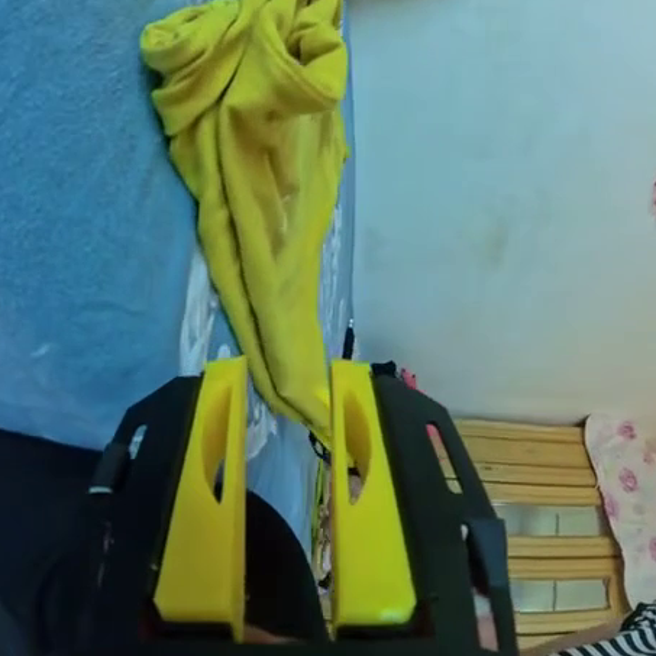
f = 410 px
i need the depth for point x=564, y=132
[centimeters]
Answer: 135.0 cm
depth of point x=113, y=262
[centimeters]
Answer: 17.4 cm
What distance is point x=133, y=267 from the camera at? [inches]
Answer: 7.4 in
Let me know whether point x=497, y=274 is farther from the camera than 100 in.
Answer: no
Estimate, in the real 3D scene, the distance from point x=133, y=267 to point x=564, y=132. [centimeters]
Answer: 170.9 cm
